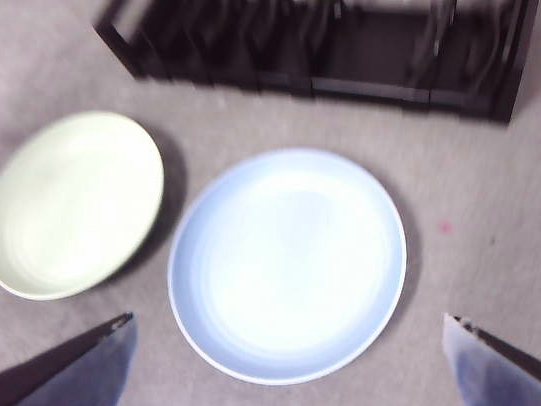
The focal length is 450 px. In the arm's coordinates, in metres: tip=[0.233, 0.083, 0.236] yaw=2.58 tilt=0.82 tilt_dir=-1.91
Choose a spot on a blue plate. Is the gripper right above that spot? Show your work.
Blue plate: pixel (288, 262)
Where the gripper would land: (367, 395)
Offset right in the image ≈ -0.060 m
Offset up in the image ≈ 0.109 m
Image right, in the arm's axes = (cos(yaw), sin(yaw)) = (cos(2.58), sin(2.58)) = (-0.846, 0.533)
Image up, in the arm's axes = (-sin(yaw), cos(yaw)) = (-0.533, -0.846)
Move = offset right * image right + offset up * image up = -0.060 * (-0.846, 0.533) + 0.109 * (-0.533, -0.846) = (-0.007, -0.124) m
Target = tip + move = (0.233, 0.083) + (-0.007, -0.124) = (0.226, -0.041) m
Distance to move = sqrt((-0.007)^2 + (-0.124)^2) = 0.124 m
Lined up (within 0.02 m)? 0.124 >= 0.02, so no
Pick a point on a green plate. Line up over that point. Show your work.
Green plate: pixel (71, 203)
Where the gripper would land: (367, 395)
Offset right in the image ≈ -0.292 m
Offset up in the image ≈ 0.192 m
Image right, in the arm's axes = (cos(yaw), sin(yaw)) = (cos(2.58), sin(2.58)) = (-0.846, 0.533)
Image up, in the arm's axes = (-sin(yaw), cos(yaw)) = (-0.533, -0.846)
Move = offset right * image right + offset up * image up = -0.292 * (-0.846, 0.533) + 0.192 * (-0.533, -0.846) = (0.145, -0.318) m
Target = tip + move = (0.233, 0.083) + (0.145, -0.318) = (0.378, -0.235) m
Distance to move = sqrt(0.145^2 + (-0.318)^2) = 0.349 m
Lined up already (within 0.02 m)? 0.349 >= 0.02, so no
